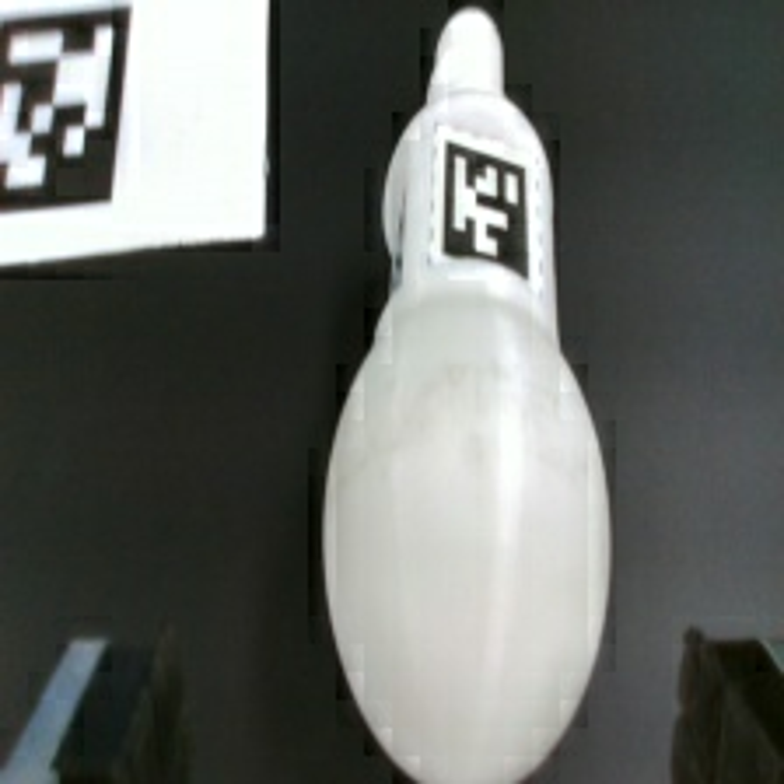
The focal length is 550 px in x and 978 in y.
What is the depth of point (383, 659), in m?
0.101
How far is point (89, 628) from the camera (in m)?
0.147
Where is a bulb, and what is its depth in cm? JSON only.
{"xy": [456, 491], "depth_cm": 9.4}
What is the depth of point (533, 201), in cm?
13.0
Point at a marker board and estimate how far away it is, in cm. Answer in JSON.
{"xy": [124, 124], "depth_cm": 18.8}
